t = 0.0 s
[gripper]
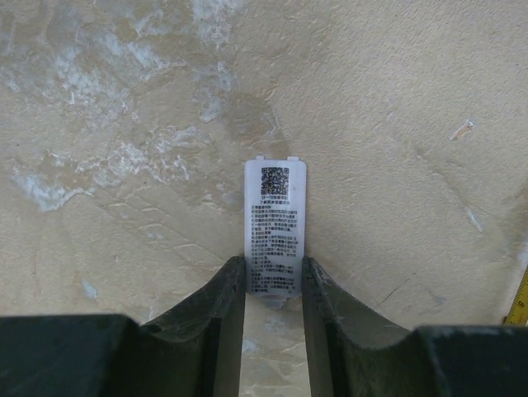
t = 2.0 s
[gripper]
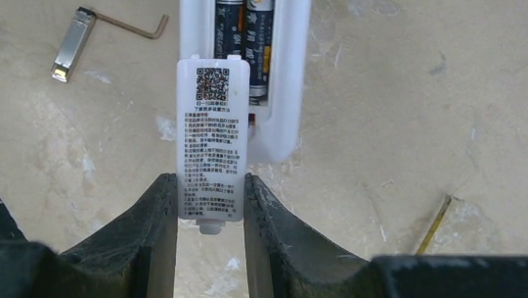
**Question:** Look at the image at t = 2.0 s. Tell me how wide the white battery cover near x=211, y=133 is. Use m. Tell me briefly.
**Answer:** 0.023 metres wide.

